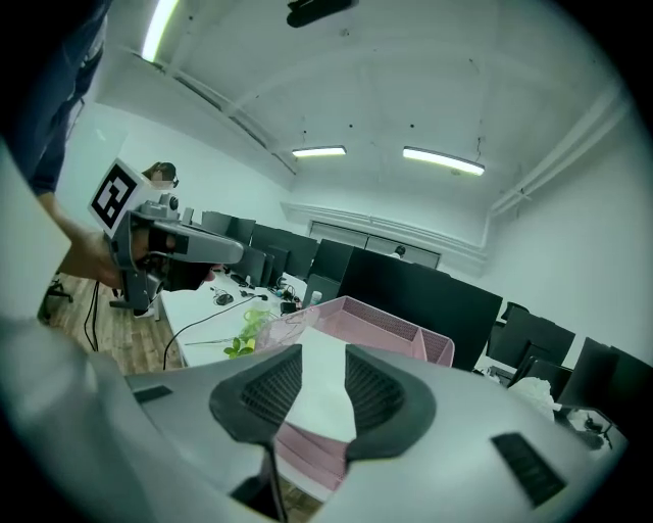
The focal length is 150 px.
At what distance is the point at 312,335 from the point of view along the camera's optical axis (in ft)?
0.921

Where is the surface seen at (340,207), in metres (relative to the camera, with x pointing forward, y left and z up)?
(3.606, -0.334, 1.337)

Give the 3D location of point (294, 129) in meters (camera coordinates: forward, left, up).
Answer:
(2.593, 0.674, 2.802)

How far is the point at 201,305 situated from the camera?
60.8 cm

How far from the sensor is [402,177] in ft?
9.528

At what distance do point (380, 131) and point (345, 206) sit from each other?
178.5 centimetres

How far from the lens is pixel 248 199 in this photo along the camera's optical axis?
11.184ft

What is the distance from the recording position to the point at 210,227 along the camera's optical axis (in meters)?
1.004

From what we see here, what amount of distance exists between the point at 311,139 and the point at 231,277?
3.304m

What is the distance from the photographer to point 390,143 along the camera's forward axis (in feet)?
7.535

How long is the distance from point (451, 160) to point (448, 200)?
1254 millimetres

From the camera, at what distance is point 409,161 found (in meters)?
2.542

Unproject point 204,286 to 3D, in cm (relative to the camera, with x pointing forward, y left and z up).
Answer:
(80.3, 75.6, -14.7)

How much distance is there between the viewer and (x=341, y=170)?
354.6 cm

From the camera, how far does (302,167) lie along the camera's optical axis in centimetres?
408.7

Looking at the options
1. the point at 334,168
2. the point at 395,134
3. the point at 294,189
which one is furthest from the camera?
the point at 294,189

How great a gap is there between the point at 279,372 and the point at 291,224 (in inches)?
187.92

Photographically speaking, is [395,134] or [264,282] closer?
[264,282]

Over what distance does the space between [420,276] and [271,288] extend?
0.973m

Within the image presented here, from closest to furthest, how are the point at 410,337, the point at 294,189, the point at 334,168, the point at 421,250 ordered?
the point at 410,337 < the point at 421,250 < the point at 334,168 < the point at 294,189

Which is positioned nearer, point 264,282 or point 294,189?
point 264,282

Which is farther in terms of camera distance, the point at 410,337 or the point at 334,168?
the point at 334,168

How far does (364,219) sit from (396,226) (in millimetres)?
699
